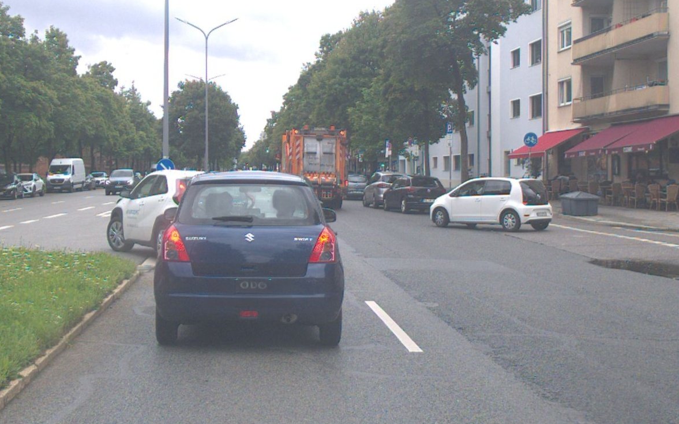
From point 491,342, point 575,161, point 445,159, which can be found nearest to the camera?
point 491,342

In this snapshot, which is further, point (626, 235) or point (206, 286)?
point (626, 235)

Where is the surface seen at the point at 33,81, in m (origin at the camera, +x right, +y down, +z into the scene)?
(-20.06, -8.13, 59.66)

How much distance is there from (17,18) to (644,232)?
46471 millimetres

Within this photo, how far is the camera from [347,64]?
62108 millimetres

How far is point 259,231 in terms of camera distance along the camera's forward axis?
7.89 m

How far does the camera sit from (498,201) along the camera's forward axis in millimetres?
26555

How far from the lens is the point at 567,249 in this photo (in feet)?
67.8

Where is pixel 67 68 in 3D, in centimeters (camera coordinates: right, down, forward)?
(-2318, -1169, 7780)

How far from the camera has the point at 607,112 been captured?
46.2 m

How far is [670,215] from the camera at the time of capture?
31.9 m

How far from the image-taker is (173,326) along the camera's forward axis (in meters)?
7.85

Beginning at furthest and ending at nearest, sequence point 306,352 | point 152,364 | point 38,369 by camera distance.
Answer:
1. point 306,352
2. point 152,364
3. point 38,369

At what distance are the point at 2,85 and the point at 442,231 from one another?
119ft

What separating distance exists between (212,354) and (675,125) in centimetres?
2983

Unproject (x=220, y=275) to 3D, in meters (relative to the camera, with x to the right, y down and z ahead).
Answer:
(-1.01, 0.52, 7.87)

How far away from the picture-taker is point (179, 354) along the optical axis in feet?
25.4

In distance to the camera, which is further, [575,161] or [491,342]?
[575,161]

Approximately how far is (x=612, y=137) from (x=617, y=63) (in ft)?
13.7

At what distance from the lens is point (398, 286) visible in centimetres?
1268

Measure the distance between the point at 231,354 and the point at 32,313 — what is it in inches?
67.4

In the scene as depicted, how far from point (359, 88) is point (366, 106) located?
17.2ft

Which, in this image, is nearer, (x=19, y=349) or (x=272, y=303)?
(x=19, y=349)
